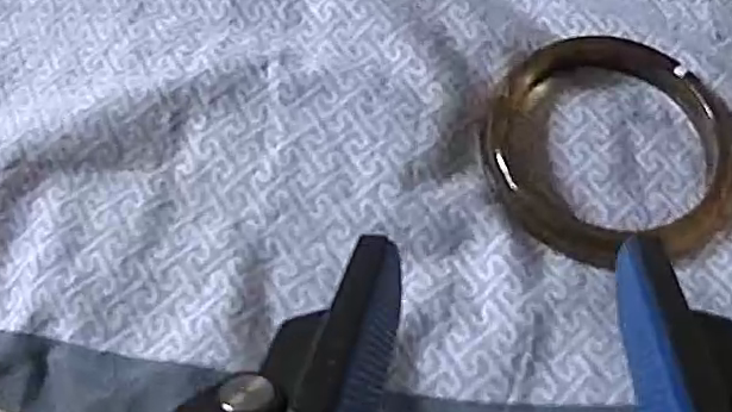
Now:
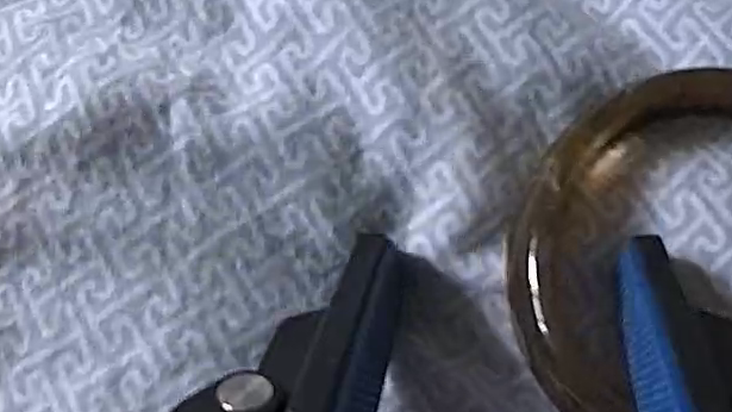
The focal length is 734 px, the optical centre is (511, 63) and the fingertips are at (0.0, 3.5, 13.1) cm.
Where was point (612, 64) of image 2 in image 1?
[531, 38]
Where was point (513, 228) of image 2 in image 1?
[484, 121]
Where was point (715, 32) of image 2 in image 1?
[596, 22]
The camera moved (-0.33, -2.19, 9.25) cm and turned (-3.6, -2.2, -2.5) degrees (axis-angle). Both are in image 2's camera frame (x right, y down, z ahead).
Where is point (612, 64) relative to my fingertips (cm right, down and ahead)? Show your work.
In image 1: (531, 38)
Lens distortion: small
Corrected for the turn = (531, 38) rotated by (3.6, 2.2, 2.5) degrees = (561, -7)
Shift in y = -7 - 64 = -71 px
Pixels from centre = -7 - 63 = -70 px
Depth = (focal length * move down - pixels from centre * move ahead) / shift = (734 * (-2.19) - (-70) * 9.25) / (-71) = (-1607.46 - (-647.5)) / (-71) = -959.96 / (-71) = 13.5 cm
Right of the camera = (x - centre x) * depth / focal length = (612 - 511) * 13.5 / 734 = 1.9 cm
Down from the camera = (y - centre y) * depth / focal length = (64 - 63) * 13.5 / 734 = 0.0 cm
From the fingertips = (right, down, depth) - fingertips = (1.9, 0.0, 13.5) - (0.0, 3.5, 13.1) = (1.9, -3.5, 0.4) cm
Would closing now pinch that exact spot? no
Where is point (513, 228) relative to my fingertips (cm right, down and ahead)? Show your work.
In image 1: (484, 121)
Lens distortion: small
Corrected for the turn = (484, 121) rotated by (3.6, 2.2, 2.5) degrees = (511, 74)
Shift in y = 74 - 228 = -154 px
Pixels from centre = 74 - 63 = 11 px
Depth = (focal length * move down - pixels from centre * move ahead) / shift = (734 * (-2.19) - 11 * 9.25) / (-154) = (-1607.46 - 101.75) / (-154) = -1709.21 / (-154) = 11.1 cm
Right of the camera = (x - centre x) * depth / focal length = (513 - 511) * 11.1 / 734 = 0.0 cm
Down from the camera = (y - centre y) * depth / focal length = (228 - 63) * 11.1 / 734 = 2.5 cm
From the fingertips = (right, down, depth) - fingertips = (0.0, 2.5, 11.1) - (0.0, 3.5, 13.1) = (0.0, -1.0, -2.0) cm
Would closing now pinch that exact spot? maybe
